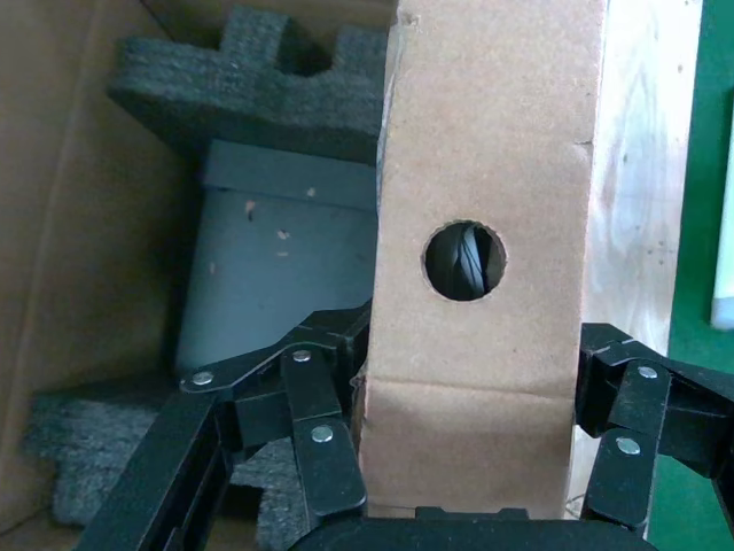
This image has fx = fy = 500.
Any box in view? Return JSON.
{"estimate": true}
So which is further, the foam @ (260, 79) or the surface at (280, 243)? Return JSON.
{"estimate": "surface at (280, 243)"}
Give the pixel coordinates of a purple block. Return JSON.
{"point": null}
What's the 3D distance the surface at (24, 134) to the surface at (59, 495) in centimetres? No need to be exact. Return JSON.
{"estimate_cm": 23}
